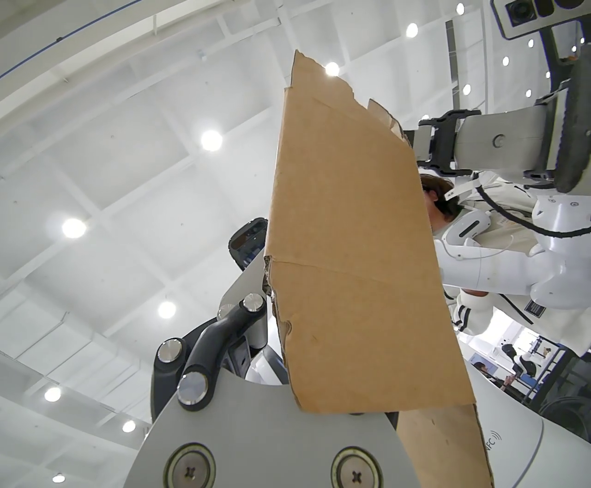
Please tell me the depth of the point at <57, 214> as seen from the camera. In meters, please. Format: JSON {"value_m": 2.072}
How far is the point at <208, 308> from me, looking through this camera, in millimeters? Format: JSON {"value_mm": 3125}
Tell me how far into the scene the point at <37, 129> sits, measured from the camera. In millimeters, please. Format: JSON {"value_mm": 1839}
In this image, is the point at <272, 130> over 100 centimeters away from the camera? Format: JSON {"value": true}
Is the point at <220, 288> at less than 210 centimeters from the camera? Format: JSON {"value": false}
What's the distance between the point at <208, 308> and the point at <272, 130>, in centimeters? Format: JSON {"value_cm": 251.8}
